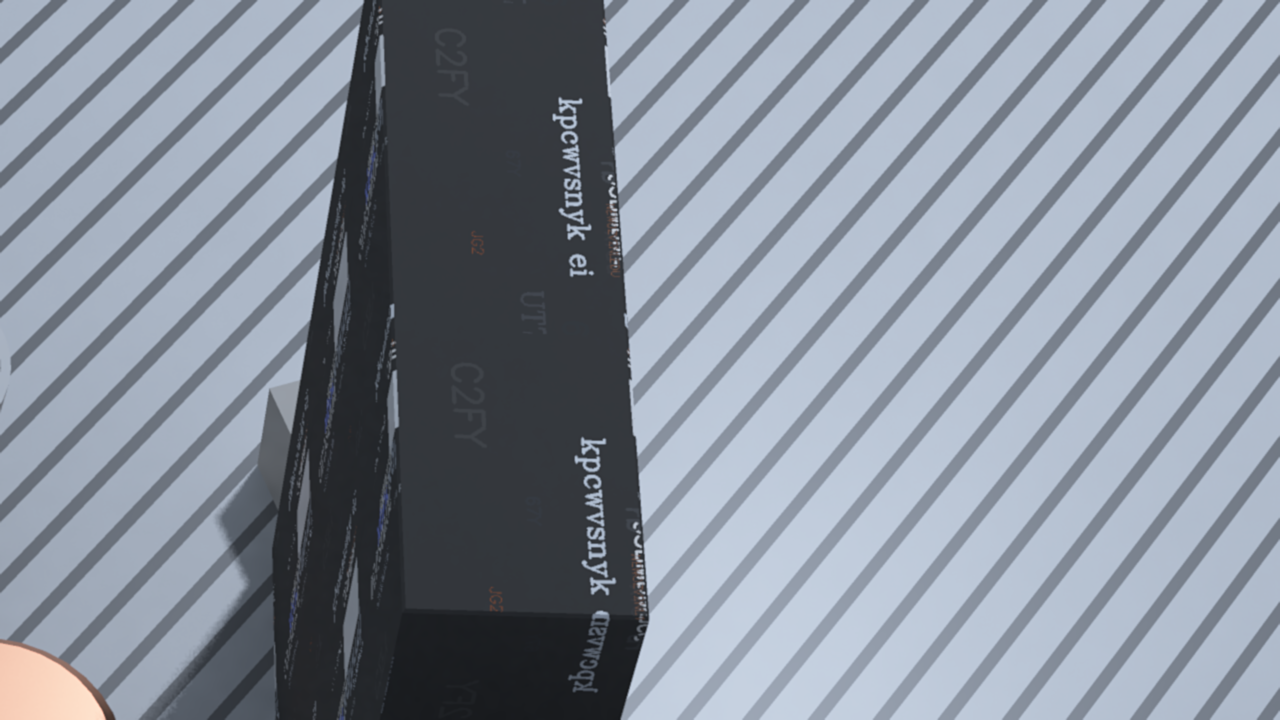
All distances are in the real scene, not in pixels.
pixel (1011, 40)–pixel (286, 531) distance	0.36 metres
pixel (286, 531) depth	1.46 metres
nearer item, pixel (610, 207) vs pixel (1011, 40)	pixel (610, 207)
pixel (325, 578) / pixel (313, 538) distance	0.04 metres
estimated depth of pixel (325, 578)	1.33 metres
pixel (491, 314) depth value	1.20 metres
